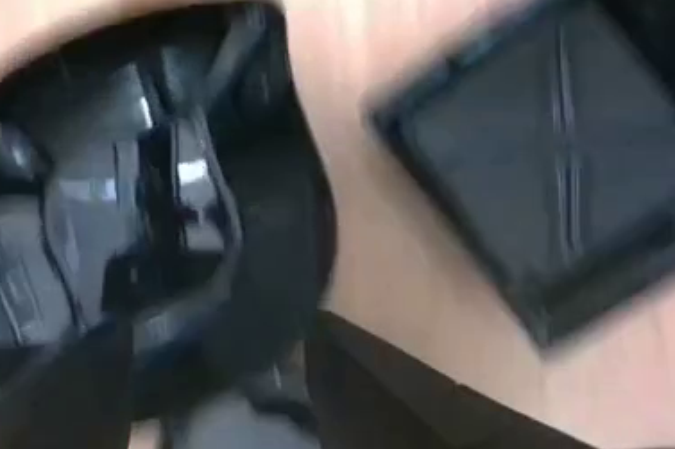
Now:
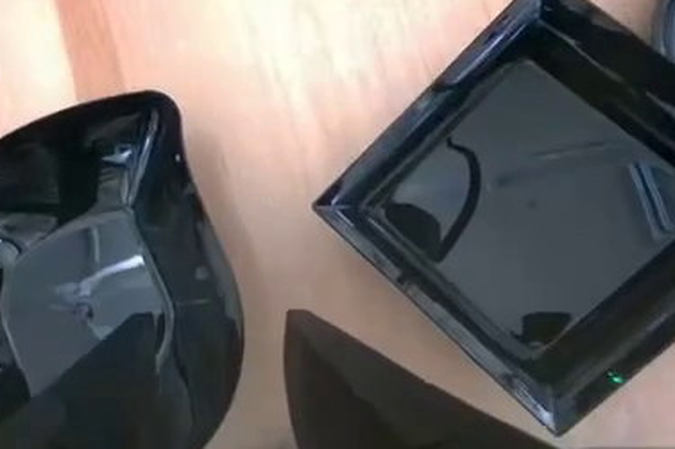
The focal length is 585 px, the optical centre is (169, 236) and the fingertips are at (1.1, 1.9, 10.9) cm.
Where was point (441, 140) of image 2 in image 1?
[494, 65]
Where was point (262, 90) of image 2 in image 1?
out of view
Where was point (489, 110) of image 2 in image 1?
[551, 42]
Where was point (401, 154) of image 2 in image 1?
[452, 77]
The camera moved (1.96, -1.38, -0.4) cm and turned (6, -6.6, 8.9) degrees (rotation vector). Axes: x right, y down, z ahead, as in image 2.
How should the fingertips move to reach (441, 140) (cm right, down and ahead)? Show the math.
Same point in image 1: (494, 65)
Lens distortion: small
Corrected for the turn = (494, 65) rotated by (-6, 6.6, -8.9) degrees = (549, 65)
Disparity in x = 549 − 441 = 108 px
Pixels from centre = 549 − 169 = 380 px
Depth = (focal length × move right − pixels from centre × move ahead) / disparity = (585 × 1.96 − 380 × (-0.4)) / 108 = (1146.6 − (-152)) / 108 = 1298.6 / 108 = 12.0 cm
Right of the camera = (x − centre x) × depth / focal length = (441 − 169) × 12.0 / 585 = 5.6 cm
Down from the camera = (y − centre y) × depth / focal length = (140 − 236) × 12.0 / 585 = -2.0 cm
From the fingertips = (right, down, depth) − fingertips = (5.6, -2.0, 12.0) − (1.1, 1.9, 10.9) = (4.5, -3.9, 1.1) cm
Between the fingers? no
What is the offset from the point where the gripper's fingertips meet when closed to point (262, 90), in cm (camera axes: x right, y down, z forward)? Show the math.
Same point in image 1: out of view, so can't triangulate
Depth by eye ≈ 14.0 cm
Right of the camera = (x − centre x) × depth / focal length = (262 − 169) × 14.0 / 585 = 2.2 cm
Down from the camera = (y − centre y) × depth / focal length = (90 − 236) × 14.0 / 585 = -3.5 cm
From the fingertips = (right, down, depth) − fingertips = (2.2, -3.5, 14.0) − (1.1, 1.9, 10.9) = (1.1, -5.4, 3.1) cm
Between the fingers? no
